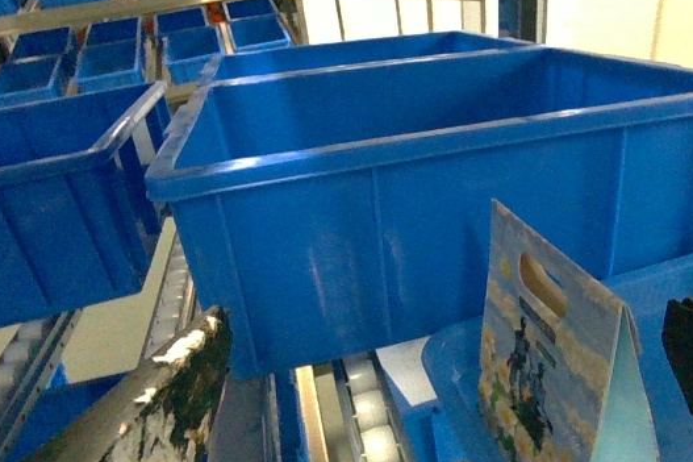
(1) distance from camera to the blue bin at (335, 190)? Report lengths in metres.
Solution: Estimated at 0.342 m.
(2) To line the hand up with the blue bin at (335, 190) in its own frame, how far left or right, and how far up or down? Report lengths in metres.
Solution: It's 0.055 m to the left and 0.098 m down.
